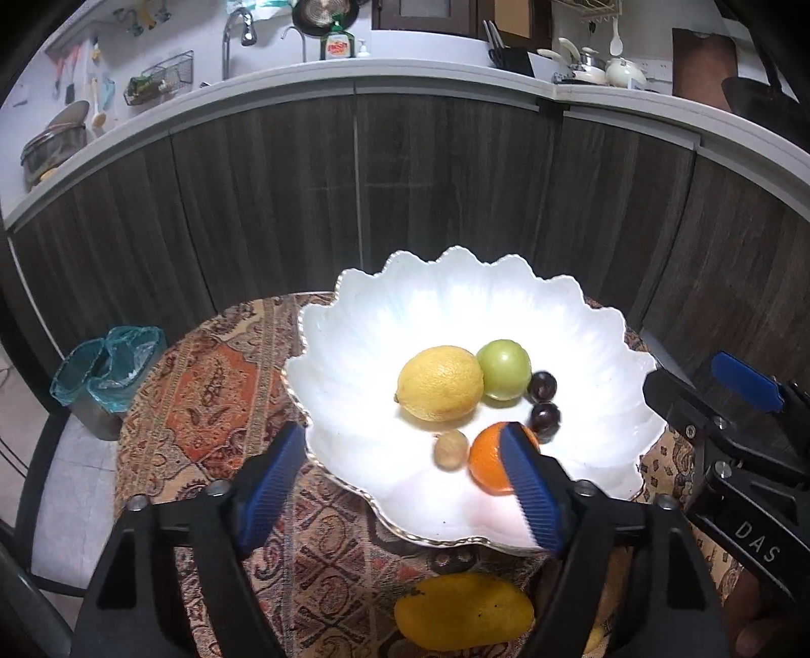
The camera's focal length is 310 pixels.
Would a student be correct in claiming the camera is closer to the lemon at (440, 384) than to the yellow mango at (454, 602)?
no

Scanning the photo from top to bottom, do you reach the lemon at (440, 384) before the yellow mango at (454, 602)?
yes

